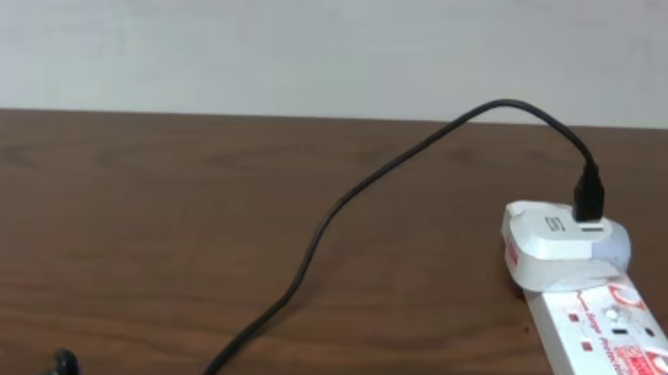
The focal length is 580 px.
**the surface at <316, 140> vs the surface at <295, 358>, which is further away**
surface at <316, 140>

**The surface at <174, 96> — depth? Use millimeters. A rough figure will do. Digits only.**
624

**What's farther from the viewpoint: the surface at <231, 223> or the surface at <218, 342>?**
surface at <231, 223>

